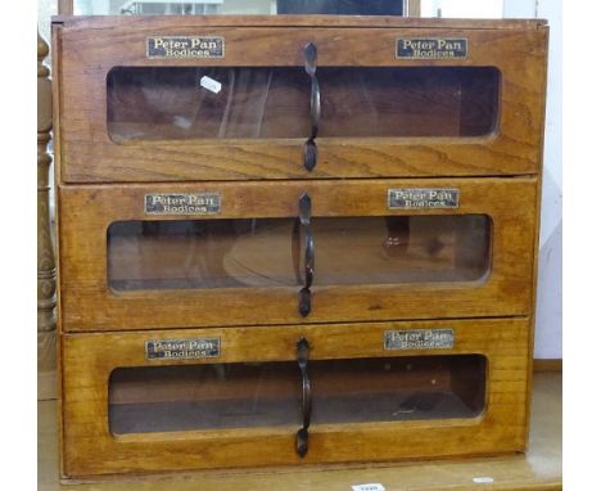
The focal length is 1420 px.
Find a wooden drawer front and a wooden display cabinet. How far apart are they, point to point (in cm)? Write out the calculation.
Wooden drawer front: pixel (285, 103), depth ~ 164.0 cm
Wooden display cabinet: pixel (293, 239), depth ~ 163.9 cm
Gap in the image plane ~ 15.8 cm
Depth gap = 164.0 - 163.9 = 0.1 cm
Distance = sqrt(gap in the image plane**2 + depth gap**2) = sqrt(15.8**2 + 0.1**2) = 15.8 cm
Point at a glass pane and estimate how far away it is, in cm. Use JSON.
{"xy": [292, 102], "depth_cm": 164.0}
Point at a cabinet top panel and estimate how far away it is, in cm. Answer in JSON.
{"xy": [296, 19], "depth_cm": 156.4}
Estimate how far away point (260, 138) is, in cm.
162.0
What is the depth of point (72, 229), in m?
1.570
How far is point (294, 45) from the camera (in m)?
1.570
